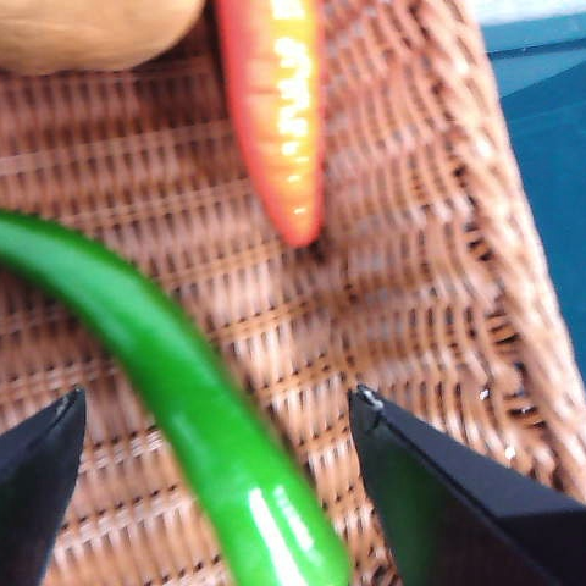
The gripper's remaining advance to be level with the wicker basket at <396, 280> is 4 cm.
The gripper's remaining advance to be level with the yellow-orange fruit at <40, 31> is 4 cm.
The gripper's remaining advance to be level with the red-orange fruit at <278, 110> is 5 cm.
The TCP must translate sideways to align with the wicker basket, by 5 cm right.
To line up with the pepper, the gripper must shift left.
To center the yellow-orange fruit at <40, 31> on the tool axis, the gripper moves 4 cm left and 8 cm up.
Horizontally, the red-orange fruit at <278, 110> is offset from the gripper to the right.
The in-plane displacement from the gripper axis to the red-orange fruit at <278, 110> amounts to 2 cm right and 7 cm up.
